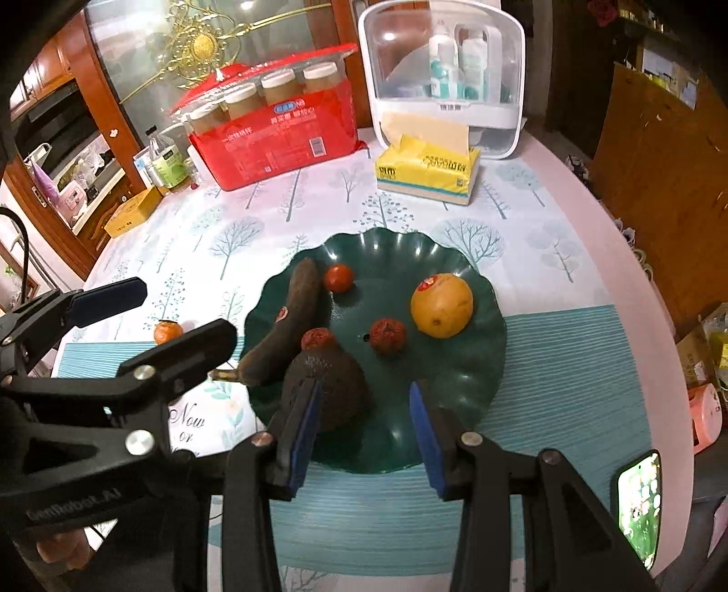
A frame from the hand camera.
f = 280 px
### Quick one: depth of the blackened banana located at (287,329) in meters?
The blackened banana located at (287,329) sits about 0.233 m away.

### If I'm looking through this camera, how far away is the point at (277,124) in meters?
It's about 0.359 m away.

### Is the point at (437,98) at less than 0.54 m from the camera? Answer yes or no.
yes

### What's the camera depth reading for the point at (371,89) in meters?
Around 0.323 m.

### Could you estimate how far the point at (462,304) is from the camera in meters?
Around 0.206 m.

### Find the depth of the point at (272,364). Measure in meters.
It's 0.220 m away.

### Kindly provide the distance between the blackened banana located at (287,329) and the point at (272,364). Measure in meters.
roughly 0.034 m

